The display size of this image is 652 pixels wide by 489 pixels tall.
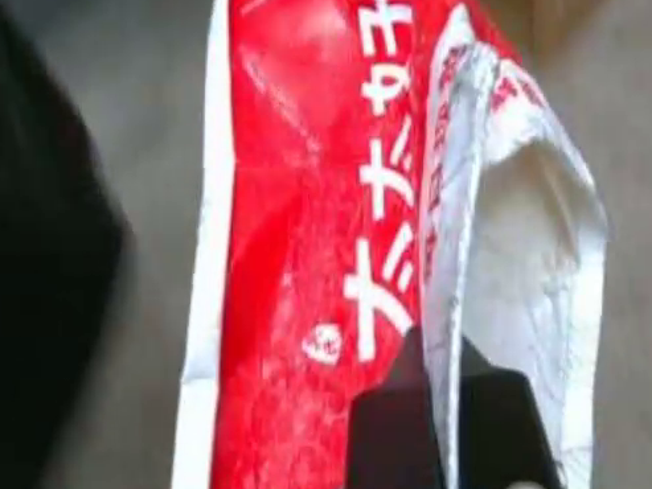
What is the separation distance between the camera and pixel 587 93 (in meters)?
0.517

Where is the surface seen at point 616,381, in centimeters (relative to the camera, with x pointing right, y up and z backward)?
(16.6, -5.9, -35.3)

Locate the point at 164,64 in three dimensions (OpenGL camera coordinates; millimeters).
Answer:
(-163, 139, -689)

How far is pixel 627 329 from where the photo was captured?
1.218ft

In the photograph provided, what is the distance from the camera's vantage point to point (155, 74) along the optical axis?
26.84 inches

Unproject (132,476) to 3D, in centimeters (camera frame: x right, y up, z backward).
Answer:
(-11.2, -10.3, -39.3)

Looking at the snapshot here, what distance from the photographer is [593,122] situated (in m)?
0.493

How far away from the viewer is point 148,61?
700 mm

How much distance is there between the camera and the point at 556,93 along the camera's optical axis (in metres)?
0.527

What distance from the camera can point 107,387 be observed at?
441 mm

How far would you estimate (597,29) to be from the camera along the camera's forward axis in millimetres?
569

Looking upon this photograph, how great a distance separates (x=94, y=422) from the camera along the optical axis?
1.396ft
